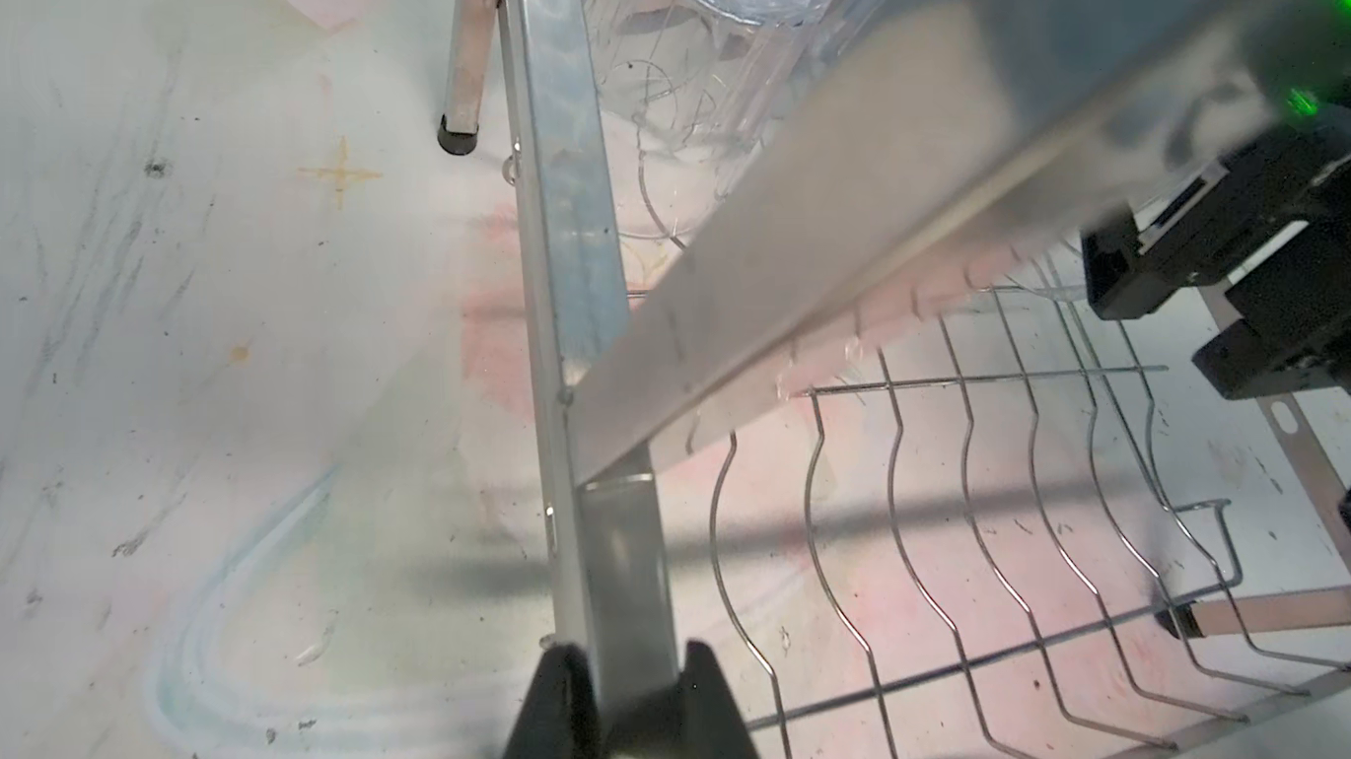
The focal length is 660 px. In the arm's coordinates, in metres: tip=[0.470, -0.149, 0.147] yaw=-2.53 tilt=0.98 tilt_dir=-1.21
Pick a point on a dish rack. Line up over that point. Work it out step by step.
Dish rack: pixel (935, 512)
Where the gripper would land: (617, 675)
Error right in the picture ≈ 0.194 m
Error up in the picture ≈ 0.052 m
Picture right, in the arm's axes = (cos(yaw), sin(yaw)) = (cos(-2.53), sin(-2.53)) = (-0.819, -0.574)
Picture up, in the arm's axes = (-sin(yaw), cos(yaw)) = (0.574, -0.819)
Move = error right · picture right + error up · picture up = 0.194 · (-0.819, -0.574) + 0.052 · (0.574, -0.819) = (-0.129, -0.154) m
New position = tip + move = (0.470, -0.149) + (-0.129, -0.154) = (0.341, -0.303) m
Distance to move = √((-0.129)² + (-0.154)²) = 0.201 m
Lined up already (within 0.02 m)? 0.201 ≥ 0.02, so no
